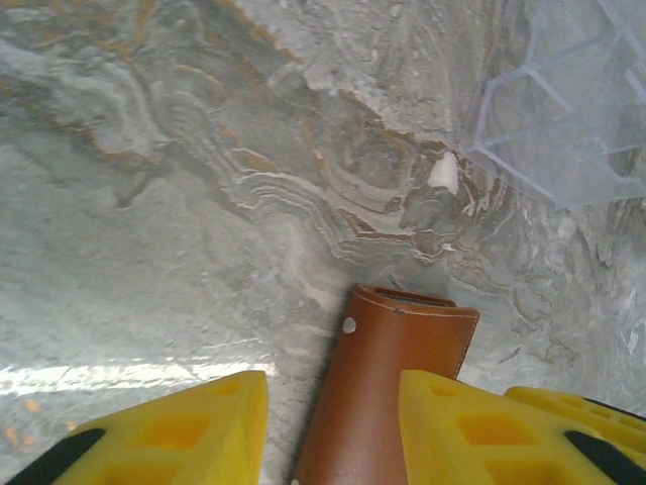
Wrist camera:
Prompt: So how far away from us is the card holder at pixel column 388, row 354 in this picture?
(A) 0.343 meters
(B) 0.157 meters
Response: (B)

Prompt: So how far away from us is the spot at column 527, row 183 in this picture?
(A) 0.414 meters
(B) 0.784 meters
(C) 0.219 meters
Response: (C)

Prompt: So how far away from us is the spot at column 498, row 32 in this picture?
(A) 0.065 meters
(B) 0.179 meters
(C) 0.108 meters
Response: (B)

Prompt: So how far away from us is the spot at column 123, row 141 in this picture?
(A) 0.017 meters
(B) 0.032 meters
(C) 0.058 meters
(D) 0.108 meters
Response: (D)

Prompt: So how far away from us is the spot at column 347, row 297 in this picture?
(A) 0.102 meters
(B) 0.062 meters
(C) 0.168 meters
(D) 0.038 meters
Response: (C)

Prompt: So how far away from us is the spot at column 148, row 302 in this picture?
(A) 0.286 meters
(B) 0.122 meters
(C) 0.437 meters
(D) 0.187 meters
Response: (B)

